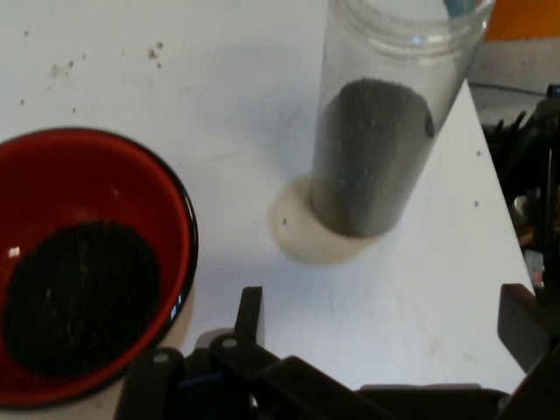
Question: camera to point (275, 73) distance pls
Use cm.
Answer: 40.8 centimeters

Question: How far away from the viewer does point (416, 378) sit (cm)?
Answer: 30.4 centimeters

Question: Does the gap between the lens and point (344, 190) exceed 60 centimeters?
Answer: no

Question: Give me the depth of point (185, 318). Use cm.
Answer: 32.1 centimeters

